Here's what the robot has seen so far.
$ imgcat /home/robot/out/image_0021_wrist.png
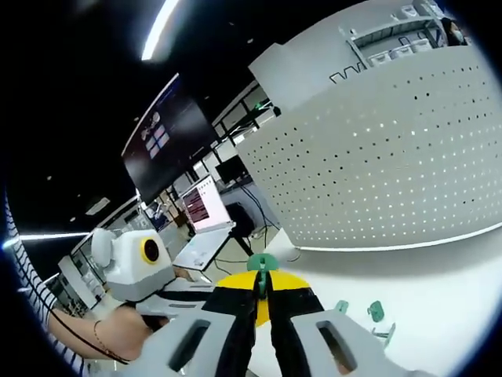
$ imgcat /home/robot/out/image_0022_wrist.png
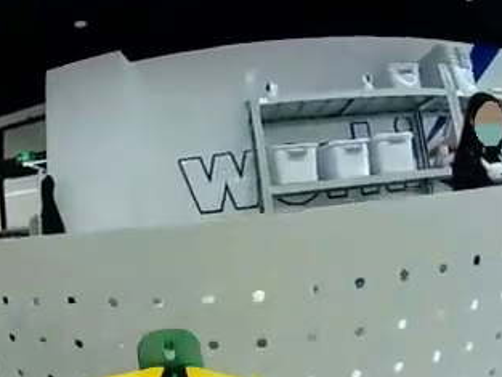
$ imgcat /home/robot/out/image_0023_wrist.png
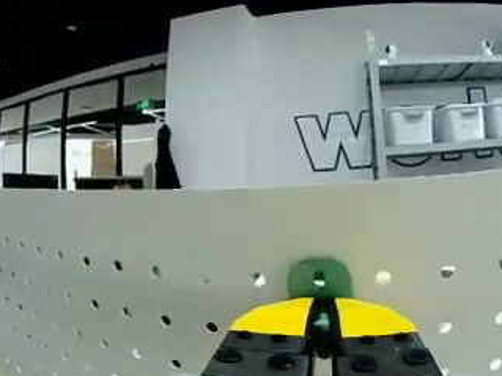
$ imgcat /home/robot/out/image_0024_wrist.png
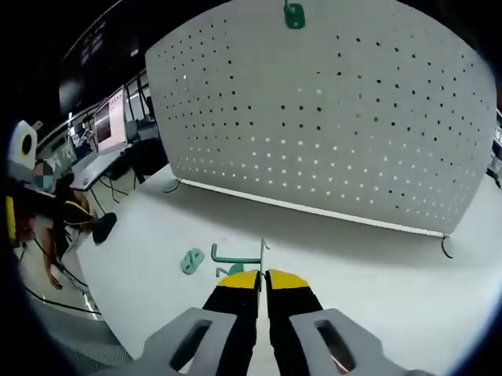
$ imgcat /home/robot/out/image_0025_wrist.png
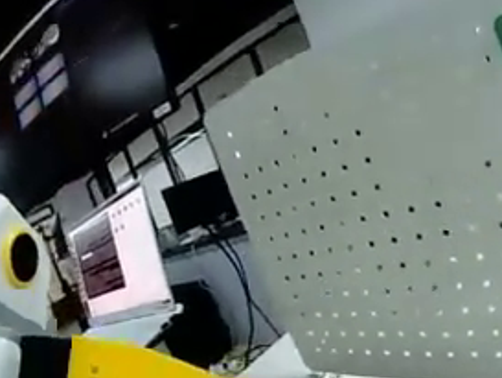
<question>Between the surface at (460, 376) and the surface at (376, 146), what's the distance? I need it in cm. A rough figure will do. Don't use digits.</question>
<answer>Twenty-five centimetres.</answer>
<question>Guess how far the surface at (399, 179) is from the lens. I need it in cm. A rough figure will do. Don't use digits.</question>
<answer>Thirty-two centimetres.</answer>
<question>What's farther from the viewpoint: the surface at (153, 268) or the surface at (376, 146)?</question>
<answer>The surface at (153, 268).</answer>
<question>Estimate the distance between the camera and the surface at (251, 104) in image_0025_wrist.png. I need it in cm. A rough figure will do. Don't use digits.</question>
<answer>Forty-one centimetres.</answer>
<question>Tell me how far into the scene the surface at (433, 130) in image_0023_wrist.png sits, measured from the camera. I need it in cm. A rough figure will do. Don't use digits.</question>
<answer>One hundred eighty-eight centimetres.</answer>
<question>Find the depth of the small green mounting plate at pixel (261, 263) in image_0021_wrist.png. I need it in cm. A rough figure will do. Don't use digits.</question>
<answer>Thirteen centimetres.</answer>
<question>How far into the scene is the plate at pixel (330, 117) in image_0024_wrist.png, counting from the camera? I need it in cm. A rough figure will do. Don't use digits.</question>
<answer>Nineteen centimetres.</answer>
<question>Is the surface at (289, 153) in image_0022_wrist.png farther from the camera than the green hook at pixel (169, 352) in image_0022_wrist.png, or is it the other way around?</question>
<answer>The surface at (289, 153) in image_0022_wrist.png.</answer>
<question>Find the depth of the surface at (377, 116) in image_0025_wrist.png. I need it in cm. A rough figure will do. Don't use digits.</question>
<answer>Thirty-two centimetres.</answer>
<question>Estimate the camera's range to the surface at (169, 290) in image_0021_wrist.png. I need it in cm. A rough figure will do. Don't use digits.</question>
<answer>Thirteen centimetres.</answer>
